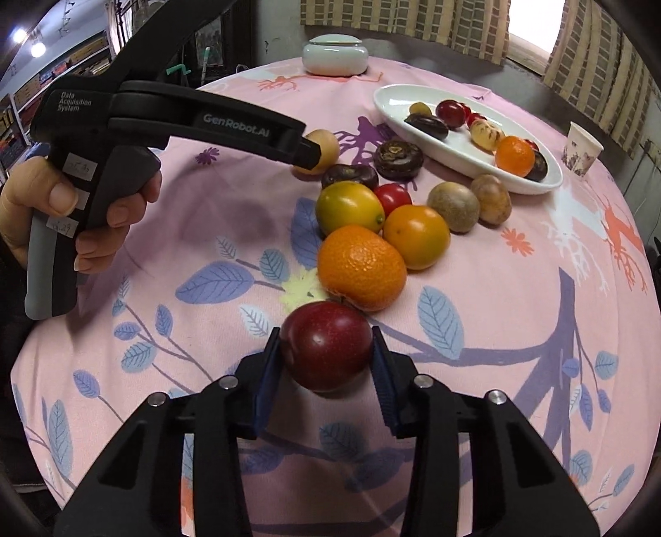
For this image, determine the depth of pixel (271, 166).
A: 0.21 m
B: 0.32 m
C: 0.14 m
D: 0.09 m
-> A
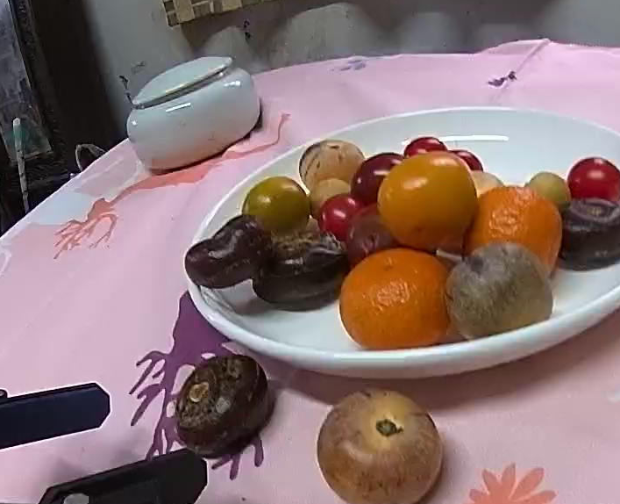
For this image, determine the depth of pixel (94, 34).
A: 1.46 m
B: 2.92 m
-> A
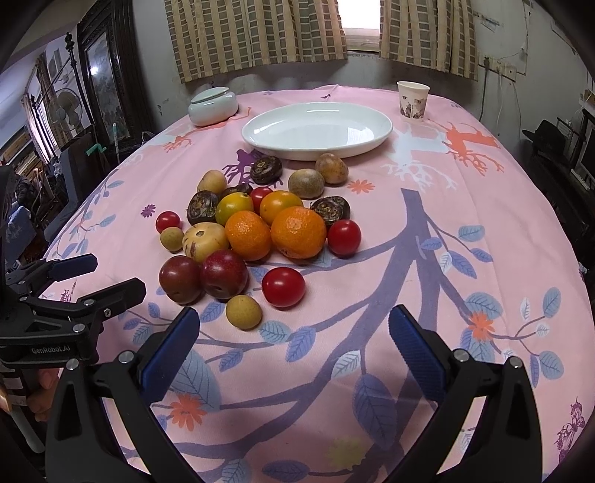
For this image, determine the depth of pixel (442, 146).
A: 0.55 m
B: 0.30 m
-> B
